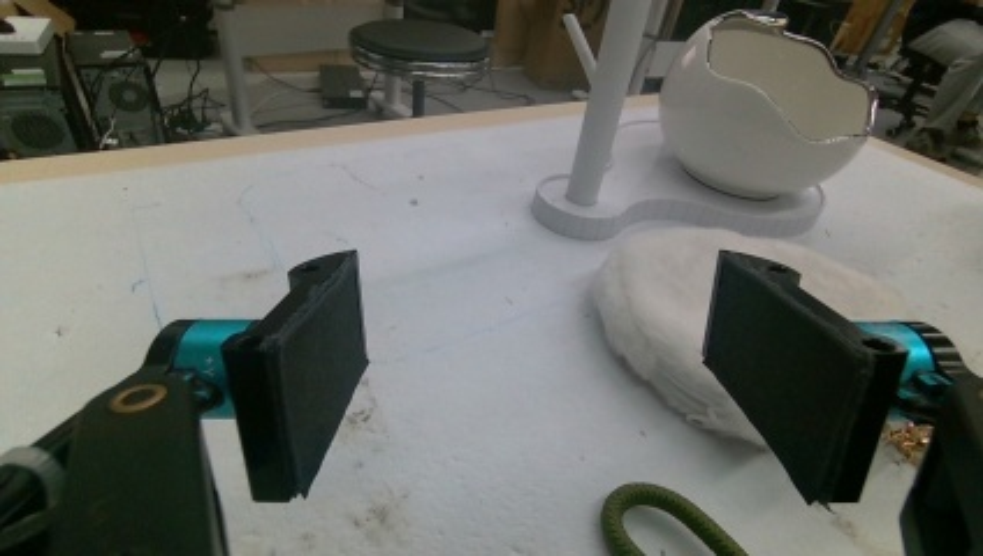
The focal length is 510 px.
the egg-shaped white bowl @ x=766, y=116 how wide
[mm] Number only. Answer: 123
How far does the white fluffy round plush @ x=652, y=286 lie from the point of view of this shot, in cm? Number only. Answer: 24.4
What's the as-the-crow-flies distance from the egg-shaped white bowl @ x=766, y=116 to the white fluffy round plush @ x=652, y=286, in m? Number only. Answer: 0.139
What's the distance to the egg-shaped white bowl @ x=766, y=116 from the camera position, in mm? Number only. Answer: 294
